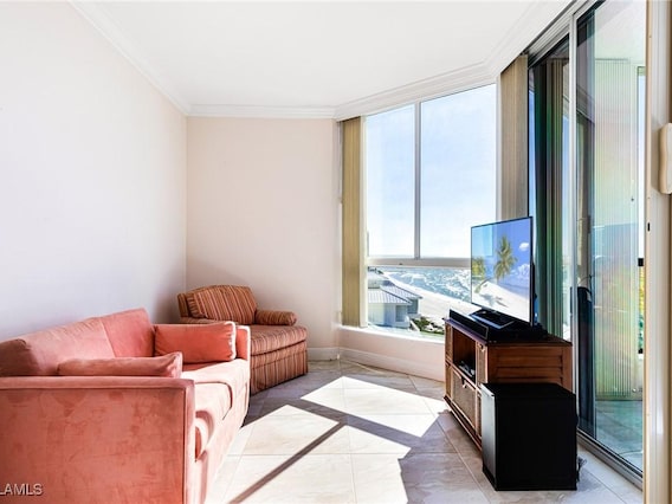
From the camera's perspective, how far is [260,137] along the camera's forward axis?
4.39 m

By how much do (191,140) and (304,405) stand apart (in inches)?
123

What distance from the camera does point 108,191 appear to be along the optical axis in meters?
2.74

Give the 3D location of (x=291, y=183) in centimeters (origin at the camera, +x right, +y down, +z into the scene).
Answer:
(-51, -78, 440)

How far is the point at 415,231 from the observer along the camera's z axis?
13.1ft

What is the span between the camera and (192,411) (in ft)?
5.09

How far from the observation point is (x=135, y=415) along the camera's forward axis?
150cm

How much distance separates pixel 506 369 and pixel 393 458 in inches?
33.4

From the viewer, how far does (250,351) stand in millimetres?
3052

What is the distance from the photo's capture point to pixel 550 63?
110 inches

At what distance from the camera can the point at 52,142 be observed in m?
2.19

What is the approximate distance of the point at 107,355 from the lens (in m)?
2.07

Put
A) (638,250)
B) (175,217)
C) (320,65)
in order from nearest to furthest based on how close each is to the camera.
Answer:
(638,250)
(320,65)
(175,217)

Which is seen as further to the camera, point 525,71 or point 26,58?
point 525,71

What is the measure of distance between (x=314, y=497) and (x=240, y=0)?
290 centimetres

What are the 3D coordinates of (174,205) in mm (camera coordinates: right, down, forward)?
(-1682, -487, 4020)

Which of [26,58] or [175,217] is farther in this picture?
[175,217]

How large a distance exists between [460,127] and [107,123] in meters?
2.99

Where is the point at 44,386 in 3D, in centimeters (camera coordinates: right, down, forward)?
(-111, 51, 148)

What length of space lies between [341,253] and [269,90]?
6.17ft

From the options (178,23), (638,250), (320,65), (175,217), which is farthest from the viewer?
(175,217)

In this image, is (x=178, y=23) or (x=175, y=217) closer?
(x=178, y=23)

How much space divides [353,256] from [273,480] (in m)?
2.63
